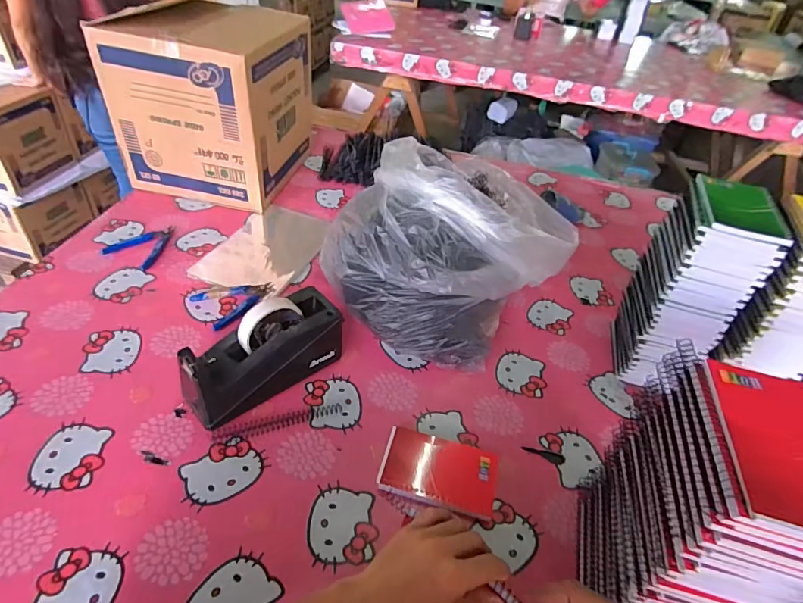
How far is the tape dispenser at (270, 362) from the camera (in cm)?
59.5
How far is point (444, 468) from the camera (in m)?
0.55
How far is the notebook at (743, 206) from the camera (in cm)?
54.4
